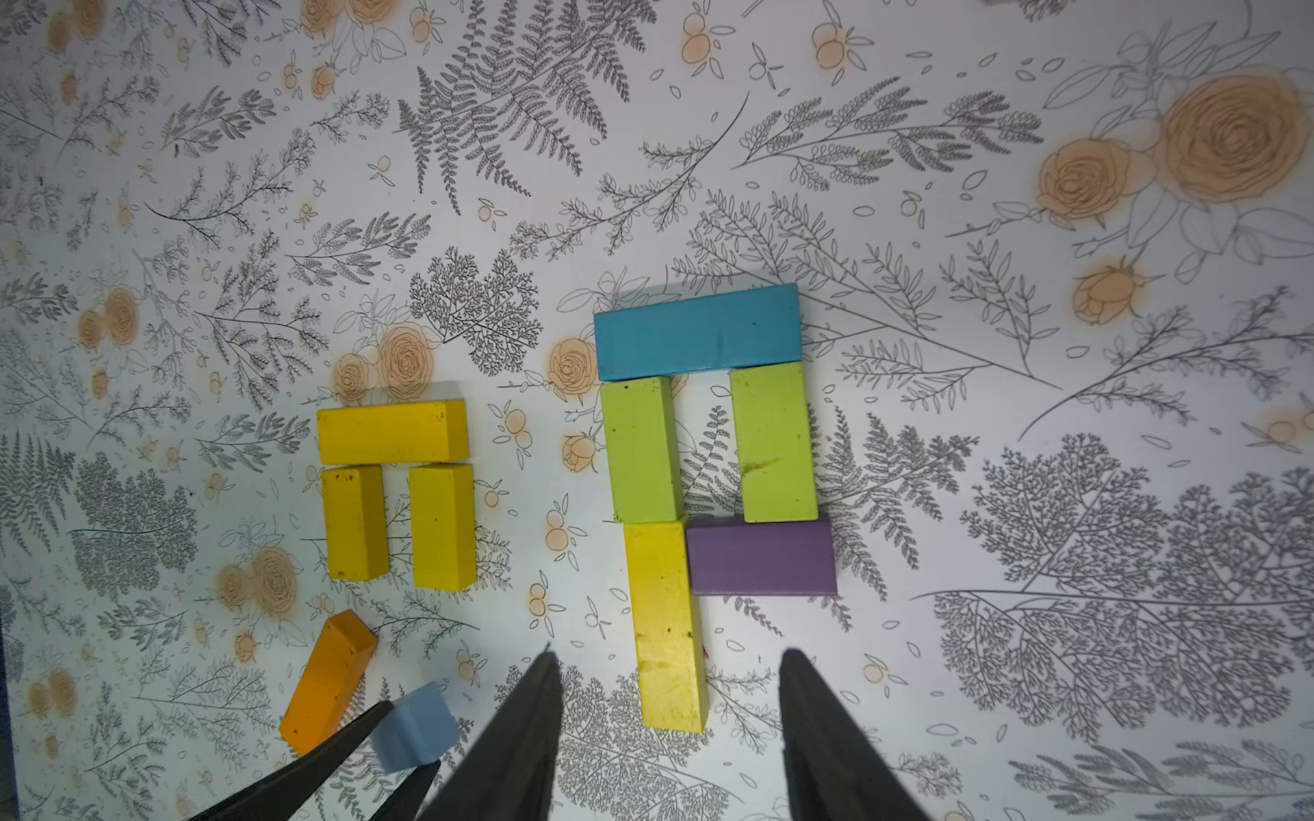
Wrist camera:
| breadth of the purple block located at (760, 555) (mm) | 28 |
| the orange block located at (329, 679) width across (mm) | 32 |
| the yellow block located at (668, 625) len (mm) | 88 |
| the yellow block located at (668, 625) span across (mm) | 28 |
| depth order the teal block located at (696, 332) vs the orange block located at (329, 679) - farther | orange block |
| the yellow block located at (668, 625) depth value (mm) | 205 |
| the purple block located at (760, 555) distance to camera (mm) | 191 |
